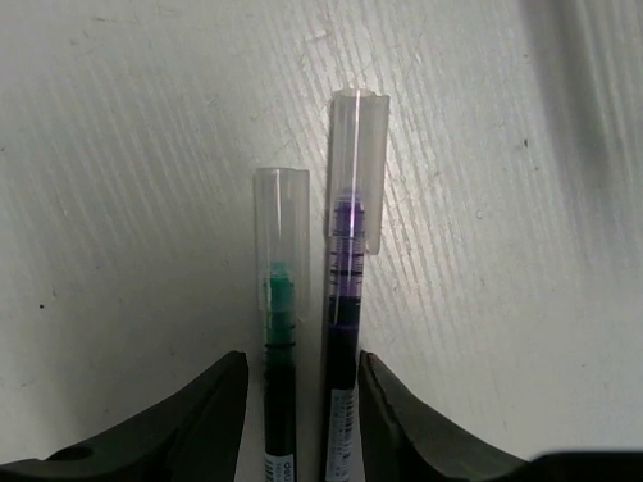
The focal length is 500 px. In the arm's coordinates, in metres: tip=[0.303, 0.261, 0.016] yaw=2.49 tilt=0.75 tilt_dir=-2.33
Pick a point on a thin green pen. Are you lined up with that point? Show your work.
Thin green pen: pixel (281, 189)
Where the gripper would land, going straight down: (301, 364)
Offset right in the picture ≈ -0.006 m
Offset up in the picture ≈ 0.052 m
Picture right, in the arm's axes = (cos(yaw), sin(yaw)) = (cos(2.49), sin(2.49)) = (-0.795, 0.606)
Picture up, in the arm's axes = (-sin(yaw), cos(yaw)) = (-0.606, -0.795)
Move = offset right × picture right + offset up × picture up = -0.006 × (-0.795, 0.606) + 0.052 × (-0.606, -0.795) = (-0.027, -0.045) m
Goal = tip + move = (0.303, 0.261) + (-0.027, -0.045) = (0.276, 0.216) m
Distance to move = √((-0.027)² + (-0.045)²) = 0.052 m
Lined up (within 0.02 m)? 0.052 ≥ 0.02, so no
